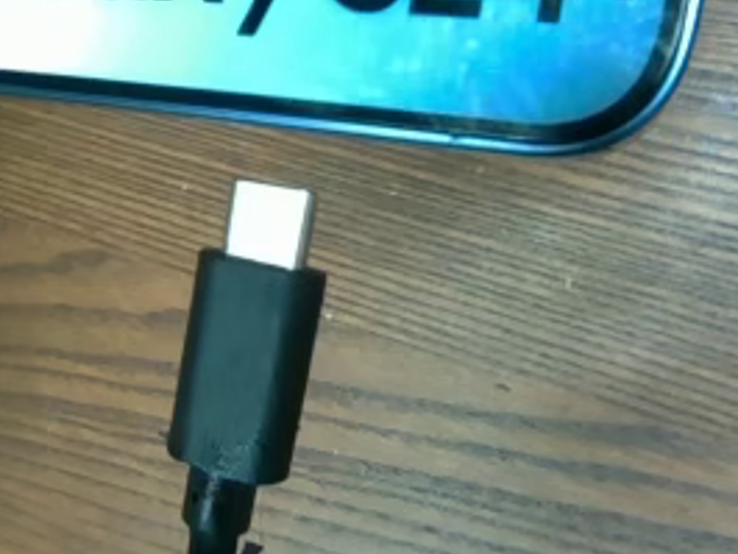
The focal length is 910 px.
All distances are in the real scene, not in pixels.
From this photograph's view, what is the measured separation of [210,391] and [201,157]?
8.32 inches

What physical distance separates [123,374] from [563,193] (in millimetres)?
151

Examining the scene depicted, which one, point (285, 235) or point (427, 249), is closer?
point (285, 235)

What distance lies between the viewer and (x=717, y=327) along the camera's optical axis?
0.24 m

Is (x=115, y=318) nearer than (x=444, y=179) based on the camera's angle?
No

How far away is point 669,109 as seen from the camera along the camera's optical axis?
24.7 centimetres

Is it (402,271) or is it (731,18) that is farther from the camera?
(402,271)

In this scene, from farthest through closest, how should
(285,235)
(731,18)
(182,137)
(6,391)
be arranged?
(6,391) > (182,137) > (731,18) > (285,235)

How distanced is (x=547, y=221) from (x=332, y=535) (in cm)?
11.3

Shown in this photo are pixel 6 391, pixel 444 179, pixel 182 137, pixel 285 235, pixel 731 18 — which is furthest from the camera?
pixel 6 391

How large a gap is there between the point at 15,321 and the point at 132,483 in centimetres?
7.3

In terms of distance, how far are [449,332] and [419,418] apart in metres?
0.03

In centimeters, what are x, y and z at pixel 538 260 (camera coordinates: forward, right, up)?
(25.8, 4.5, 0.4)

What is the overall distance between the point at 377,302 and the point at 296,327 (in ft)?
0.61

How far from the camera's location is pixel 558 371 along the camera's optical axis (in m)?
0.26

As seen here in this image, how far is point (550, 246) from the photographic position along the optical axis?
0.841ft

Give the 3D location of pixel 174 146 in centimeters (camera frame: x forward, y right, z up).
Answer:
(29.0, -6.4, 4.3)

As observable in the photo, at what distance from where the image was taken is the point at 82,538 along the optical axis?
30.5 centimetres

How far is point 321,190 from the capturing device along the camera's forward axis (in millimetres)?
275

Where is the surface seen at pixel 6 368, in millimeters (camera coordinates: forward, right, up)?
(313, -132, -33)

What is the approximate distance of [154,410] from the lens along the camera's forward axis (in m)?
0.29

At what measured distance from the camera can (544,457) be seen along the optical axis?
0.26m

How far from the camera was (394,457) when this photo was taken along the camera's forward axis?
27.1 cm
